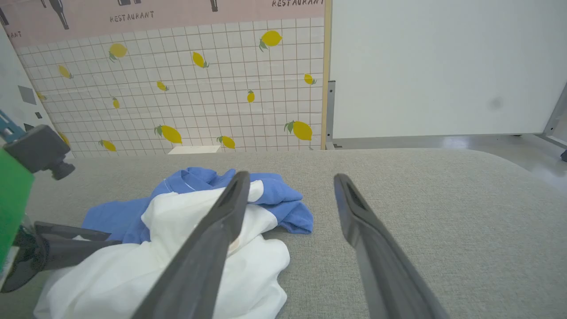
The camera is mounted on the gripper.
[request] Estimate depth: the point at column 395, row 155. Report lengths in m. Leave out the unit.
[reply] 0.41
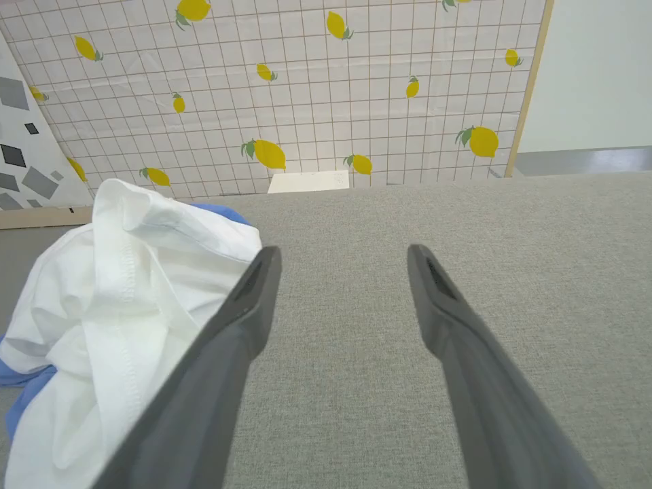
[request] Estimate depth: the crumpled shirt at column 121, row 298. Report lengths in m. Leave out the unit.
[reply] 0.18
